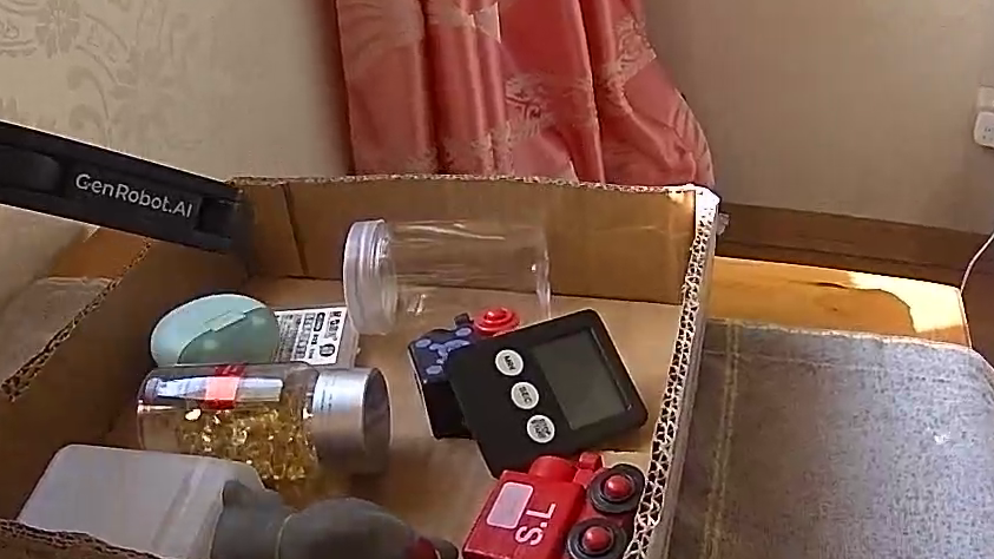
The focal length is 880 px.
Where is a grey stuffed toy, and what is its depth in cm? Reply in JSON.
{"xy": [331, 539], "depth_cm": 24.6}
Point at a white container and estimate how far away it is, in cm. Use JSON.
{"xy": [131, 498], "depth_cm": 27.6}
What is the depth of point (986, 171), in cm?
132.9
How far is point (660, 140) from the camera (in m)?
1.190
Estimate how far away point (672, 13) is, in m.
1.298
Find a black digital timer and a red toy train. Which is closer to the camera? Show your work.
Black digital timer: at (555, 386), depth ≈ 33.2 cm
Red toy train: at (550, 527), depth ≈ 26.9 cm
Comparison: 26.9 < 33.2
Closer to the camera: red toy train
